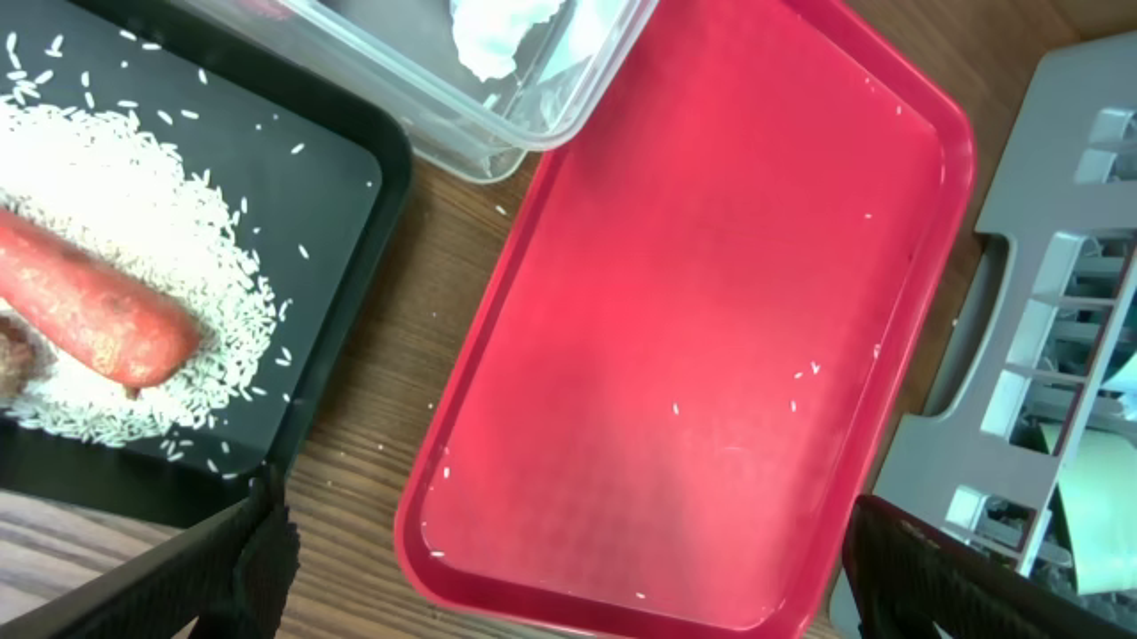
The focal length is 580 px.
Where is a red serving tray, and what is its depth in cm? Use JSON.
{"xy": [713, 355], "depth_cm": 35.8}
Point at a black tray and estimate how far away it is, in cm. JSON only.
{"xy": [338, 178], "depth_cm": 26.9}
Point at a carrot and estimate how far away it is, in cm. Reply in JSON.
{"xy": [89, 311], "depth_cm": 21.2}
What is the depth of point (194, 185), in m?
0.248
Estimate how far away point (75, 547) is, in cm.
24.8
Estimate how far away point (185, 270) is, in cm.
24.9
